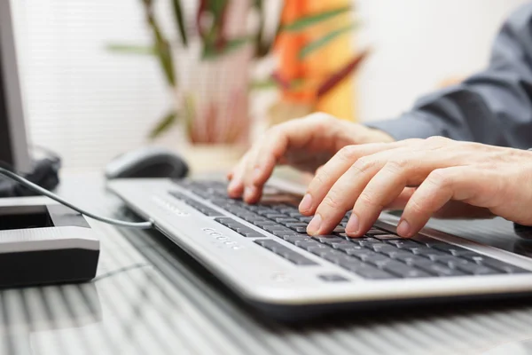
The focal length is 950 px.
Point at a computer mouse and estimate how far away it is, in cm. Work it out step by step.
Position in the image: (147, 164)
Endpoints: (105, 167), (186, 163)
Span in the image = √((186 - 105)² + (167 - 163)²) = 81 px
Physical span ≈ 10.1 cm
Depth = focal length · physical span / span in the image = 950 · 10.1 / 81 = 118.5 cm
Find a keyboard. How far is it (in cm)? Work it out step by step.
Position in the image: (336, 244)
Endpoints: (171, 193), (528, 271)
Span in the image = √((528 - 171)² + (271 - 193)²) = 365 px
Physical span ≈ 27.7 cm
Depth = focal length · physical span / span in the image = 950 · 27.7 / 365 = 72.1 cm
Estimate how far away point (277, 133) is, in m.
0.986
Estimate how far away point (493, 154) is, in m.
0.799
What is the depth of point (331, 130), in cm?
102.9
